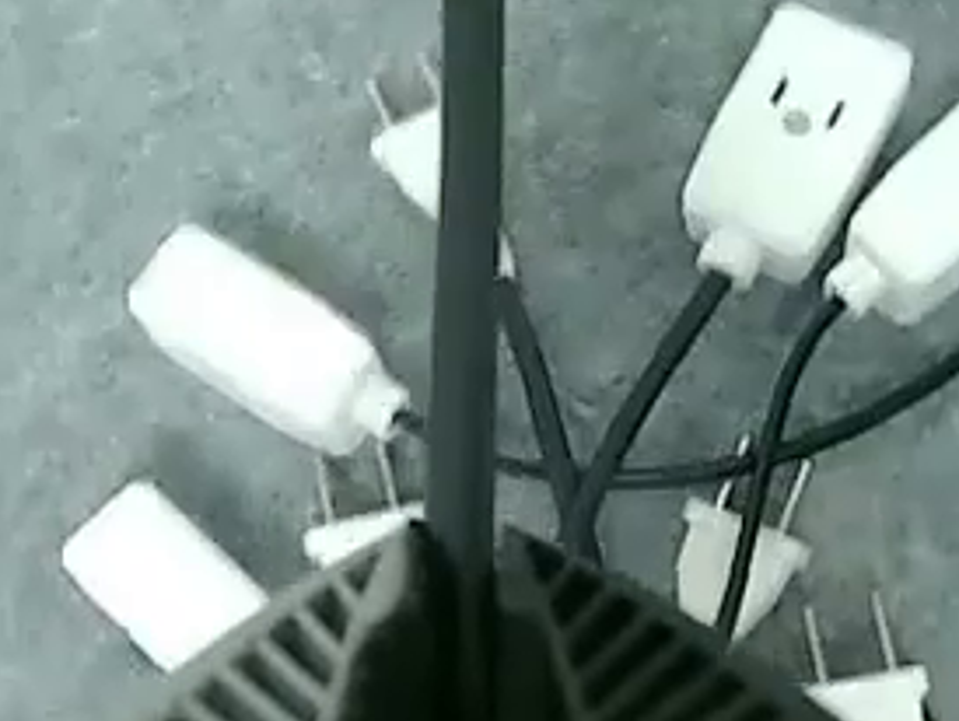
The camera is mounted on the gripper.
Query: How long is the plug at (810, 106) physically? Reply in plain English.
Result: Physically, the plug at (810, 106) is about 56 millimetres in length.
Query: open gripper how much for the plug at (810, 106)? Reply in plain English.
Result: Width-wise, the plug at (810, 106) comes in at 32 millimetres.
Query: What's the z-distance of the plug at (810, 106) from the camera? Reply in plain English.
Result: The estimated depth of the plug at (810, 106) from the camera is 314 millimetres.
